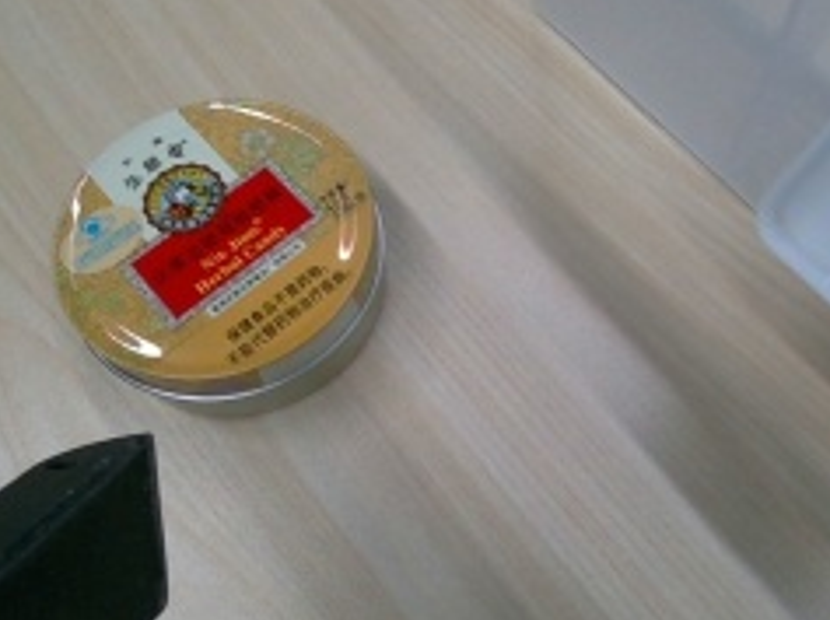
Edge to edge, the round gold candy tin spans 69 millimetres.
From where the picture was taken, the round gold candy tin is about 163 millimetres away.
